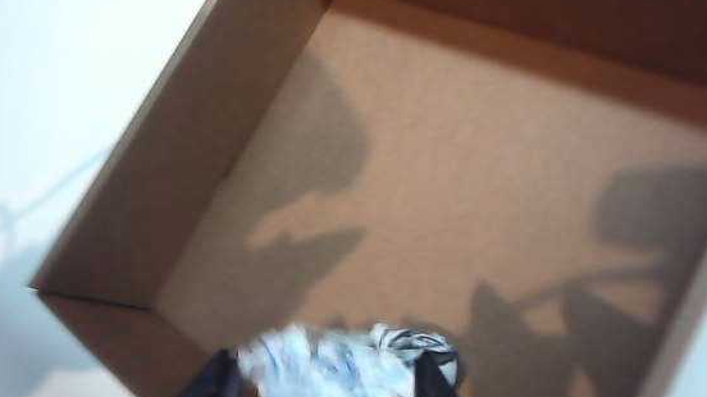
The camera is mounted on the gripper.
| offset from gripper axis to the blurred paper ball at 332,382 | Left: 0.4 inches, down: 3.6 inches. |
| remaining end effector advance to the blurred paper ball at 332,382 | 2.6 inches. |
